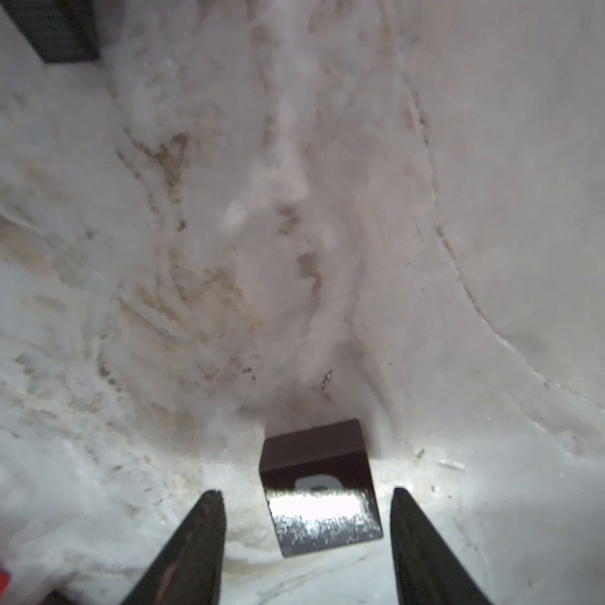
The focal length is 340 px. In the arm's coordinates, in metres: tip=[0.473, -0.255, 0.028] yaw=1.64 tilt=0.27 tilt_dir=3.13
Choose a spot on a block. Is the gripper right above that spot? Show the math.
Block: at (313, 467)
Going straight down, the gripper lands at: (309, 507)
Error right in the image ≈ 0.001 m
Error up in the image ≈ 0.014 m
Image right, in the arm's axes = (cos(yaw), sin(yaw)) = (cos(1.64), sin(1.64)) = (-0.069, 0.998)
Image up, in the arm's axes = (-sin(yaw), cos(yaw)) = (-0.998, -0.069)
Move = error right × image right + error up × image up = 0.001 × (-0.069, 0.998) + 0.014 × (-0.998, -0.069) = (-0.014, 0.000) m
Target = tip + move = (0.473, -0.255) + (-0.014, 0.000) = (0.459, -0.255) m
Distance to move = √((-0.014)² + 0.000²) = 0.014 m
Lined up (within 0.02 m)? 0.014 < 0.02, so yes
